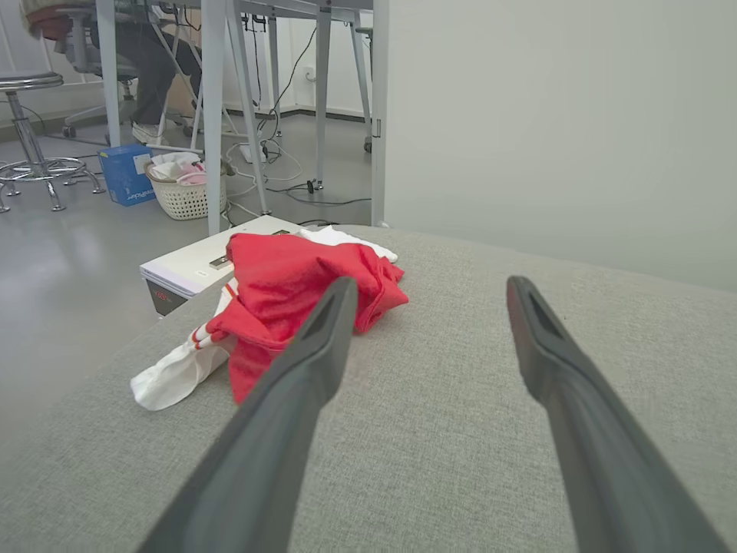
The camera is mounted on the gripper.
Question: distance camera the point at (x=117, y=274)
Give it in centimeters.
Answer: 114.1

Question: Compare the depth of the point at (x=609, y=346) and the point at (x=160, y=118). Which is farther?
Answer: point at (x=160, y=118)

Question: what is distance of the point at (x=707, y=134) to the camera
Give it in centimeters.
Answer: 47.5

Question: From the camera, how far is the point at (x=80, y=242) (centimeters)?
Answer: 131.6

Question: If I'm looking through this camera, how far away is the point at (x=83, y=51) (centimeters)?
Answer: 197.2

